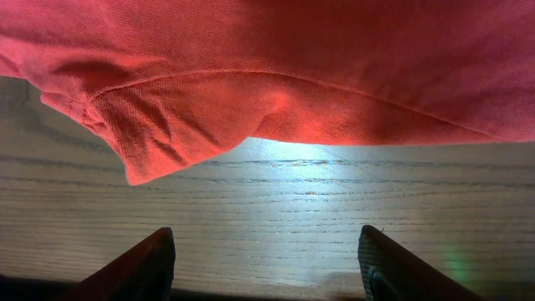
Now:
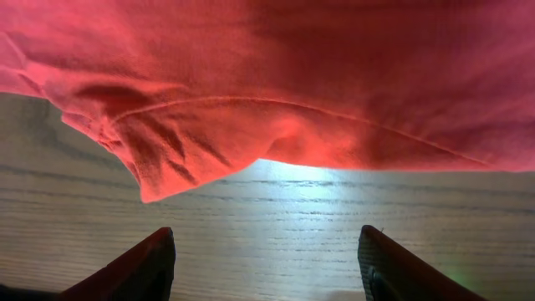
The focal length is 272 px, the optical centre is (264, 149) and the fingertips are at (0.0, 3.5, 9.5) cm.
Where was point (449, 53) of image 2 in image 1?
[448, 13]
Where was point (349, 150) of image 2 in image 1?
[343, 124]
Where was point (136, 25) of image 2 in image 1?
out of view
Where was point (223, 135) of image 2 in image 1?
[210, 112]
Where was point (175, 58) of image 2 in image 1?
[155, 28]
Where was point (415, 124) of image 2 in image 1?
[412, 94]
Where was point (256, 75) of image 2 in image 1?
[241, 45]
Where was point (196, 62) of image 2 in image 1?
[177, 32]
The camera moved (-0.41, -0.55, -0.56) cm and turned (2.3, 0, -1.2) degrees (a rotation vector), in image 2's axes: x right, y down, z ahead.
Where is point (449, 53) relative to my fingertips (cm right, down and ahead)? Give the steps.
In image 1: (448, 13)
Lens distortion: small
Corrected for the turn = (448, 13) rotated by (-2.3, 0, 1.2) degrees = (447, 30)
Shift in y = 30 - 53 = -23 px
Pixels from centre = 30 - 149 = -119 px
Depth = (focal length × move down - pixels from centre × move ahead) / shift = (272 × (-0.55) - (-119) × (-0.56)) / (-23) = (-149.6 - 66.64) / (-23) = -216.24 / (-23) = 9.4 cm
Right of the camera = (x - centre x) × depth / focal length = (449 - 264) × 9.4 / 272 = 6.4 cm
Down from the camera = (y - centre y) × depth / focal length = (53 - 149) × 9.4 / 272 = -3.3 cm
Offset = (right, down, depth) - fingertips = (6.4, -3.3, 9.4) - (0.0, 3.5, 9.5) = (6.4, -6.8, -0.1) cm
If I closed now, would that point be between the fingertips? no
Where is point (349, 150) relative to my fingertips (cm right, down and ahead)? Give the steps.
In image 1: (343, 124)
Lens distortion: small, but the point shifts too little to triangulate reliably
Depth ≈ 11.2 cm
Right of the camera = (x - centre x) × depth / focal length = (349 - 264) × 11.2 / 272 = 3.5 cm
Down from the camera = (y - centre y) × depth / focal length = (150 - 149) × 11.2 / 272 = 0.0 cm
Offset = (right, down, depth) - fingertips = (3.5, 0.0, 11.2) - (0.0, 3.5, 9.5) = (3.5, -3.5, 1.7) cm
If I closed now, would that point be between the fingertips? no
